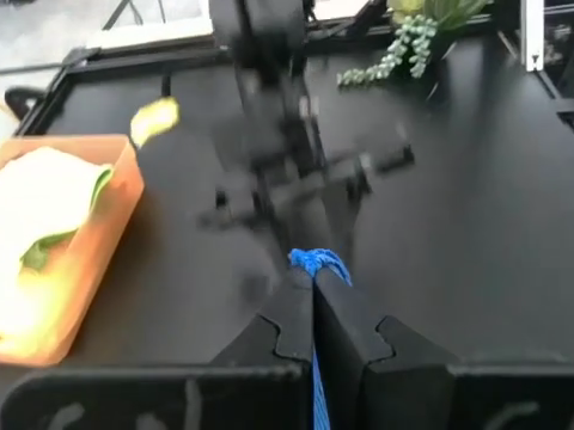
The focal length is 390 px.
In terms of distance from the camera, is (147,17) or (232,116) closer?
(232,116)

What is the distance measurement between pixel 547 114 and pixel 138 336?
52.3 cm

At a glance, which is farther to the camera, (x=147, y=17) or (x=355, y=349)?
(x=147, y=17)

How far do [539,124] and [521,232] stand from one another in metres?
0.167

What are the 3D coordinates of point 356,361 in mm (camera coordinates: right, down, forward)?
(11, 24, 64)

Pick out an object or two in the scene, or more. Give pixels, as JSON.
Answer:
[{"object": "blue towel", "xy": [317, 265]}]

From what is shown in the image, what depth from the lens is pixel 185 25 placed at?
0.736m

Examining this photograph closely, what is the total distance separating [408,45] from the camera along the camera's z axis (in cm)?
53.0

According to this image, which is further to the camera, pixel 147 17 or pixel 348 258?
pixel 147 17

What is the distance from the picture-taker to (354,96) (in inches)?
21.38

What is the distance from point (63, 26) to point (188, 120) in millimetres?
3324

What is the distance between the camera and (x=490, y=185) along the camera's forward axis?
0.415 meters

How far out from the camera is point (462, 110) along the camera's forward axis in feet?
1.626

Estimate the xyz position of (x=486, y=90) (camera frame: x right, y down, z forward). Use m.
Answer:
(0.261, -0.164, 0.515)

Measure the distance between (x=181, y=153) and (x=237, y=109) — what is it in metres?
0.109

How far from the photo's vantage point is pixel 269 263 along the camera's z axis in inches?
15.37

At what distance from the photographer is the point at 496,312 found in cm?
32.9

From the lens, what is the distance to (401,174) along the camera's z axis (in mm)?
440
